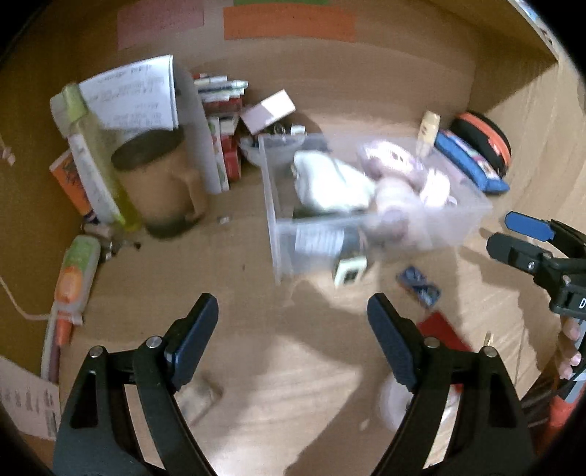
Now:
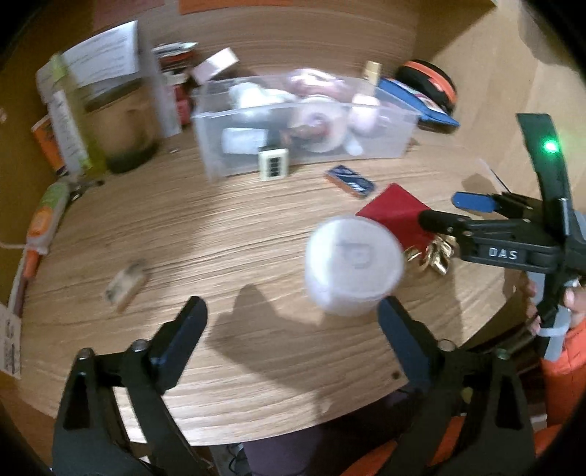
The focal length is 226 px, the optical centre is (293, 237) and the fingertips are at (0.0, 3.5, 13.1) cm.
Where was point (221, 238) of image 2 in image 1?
[296, 358]
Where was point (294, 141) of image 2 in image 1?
[370, 242]
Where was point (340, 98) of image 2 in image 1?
[415, 183]
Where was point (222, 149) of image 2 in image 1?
[294, 251]
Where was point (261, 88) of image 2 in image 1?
[333, 165]
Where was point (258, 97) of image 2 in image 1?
[336, 184]
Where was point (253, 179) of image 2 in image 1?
[324, 283]
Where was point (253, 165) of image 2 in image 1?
[325, 268]
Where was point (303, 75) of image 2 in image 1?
[376, 150]
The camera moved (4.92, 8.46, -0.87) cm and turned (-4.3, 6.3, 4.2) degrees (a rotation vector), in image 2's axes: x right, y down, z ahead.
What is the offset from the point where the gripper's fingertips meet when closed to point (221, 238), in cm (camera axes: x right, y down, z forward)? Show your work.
In image 1: (296, 358)
Lens distortion: too large to triangulate
Depth by eye ≈ 17.7 cm
Right of the camera ≈ -5.8 cm
Down from the camera ≈ 0.1 cm
From the fingertips = (right, down, depth) − fingertips = (-5.8, 0.1, 17.7) − (0.0, 3.5, 13.1) = (-5.8, -3.4, 4.6) cm
Between the fingers? no
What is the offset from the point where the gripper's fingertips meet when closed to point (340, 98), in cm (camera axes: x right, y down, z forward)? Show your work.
In image 1: (415, 183)
Lens distortion: too large to triangulate
Depth by eye ≈ 23.2 cm
Right of the camera ≈ 5.8 cm
Down from the camera ≈ -16.9 cm
From the fingertips = (right, down, depth) − fingertips = (5.8, -16.9, 23.2) − (0.0, 3.5, 13.1) = (5.8, -20.4, 10.1) cm
Between the fingers? no
